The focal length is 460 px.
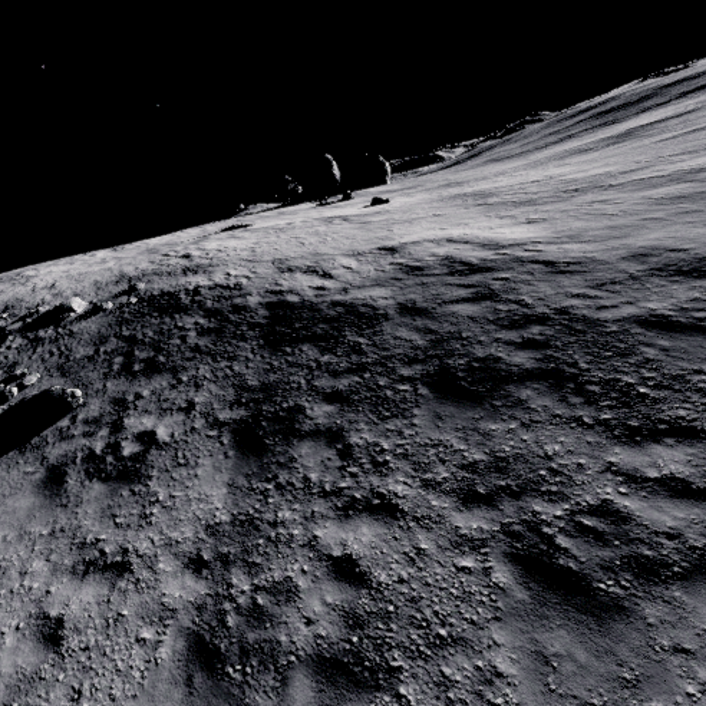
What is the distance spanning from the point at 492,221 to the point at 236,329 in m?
12.1

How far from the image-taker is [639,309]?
9562 mm

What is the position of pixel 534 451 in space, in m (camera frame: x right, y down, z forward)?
(2.64, 1.42, 6.98)

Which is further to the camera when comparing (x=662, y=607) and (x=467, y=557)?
(x=467, y=557)

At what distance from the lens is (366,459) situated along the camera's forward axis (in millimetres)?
7845

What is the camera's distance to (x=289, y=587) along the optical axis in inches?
237

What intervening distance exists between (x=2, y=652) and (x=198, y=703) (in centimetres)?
317

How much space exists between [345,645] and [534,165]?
152 ft

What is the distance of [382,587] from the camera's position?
5.67 m

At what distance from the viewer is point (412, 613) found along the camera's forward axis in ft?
17.4

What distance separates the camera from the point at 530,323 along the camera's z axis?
10.2 meters

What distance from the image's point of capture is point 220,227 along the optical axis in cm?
4664

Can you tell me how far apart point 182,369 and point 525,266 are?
10.2 metres

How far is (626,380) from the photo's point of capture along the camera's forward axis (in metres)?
7.80

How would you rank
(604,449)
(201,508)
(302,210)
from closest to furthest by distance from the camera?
1. (604,449)
2. (201,508)
3. (302,210)

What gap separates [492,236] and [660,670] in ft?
49.5

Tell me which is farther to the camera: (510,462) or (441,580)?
(510,462)

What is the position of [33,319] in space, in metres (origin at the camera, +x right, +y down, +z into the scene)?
(-13.69, -1.47, 18.88)

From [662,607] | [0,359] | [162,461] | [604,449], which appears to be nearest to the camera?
[662,607]

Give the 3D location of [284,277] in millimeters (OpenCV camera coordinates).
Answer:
(-2720, -3004, 17832)

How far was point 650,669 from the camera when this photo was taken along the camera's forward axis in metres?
4.31

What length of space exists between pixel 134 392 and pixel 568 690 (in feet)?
35.9

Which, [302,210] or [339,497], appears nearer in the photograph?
[339,497]
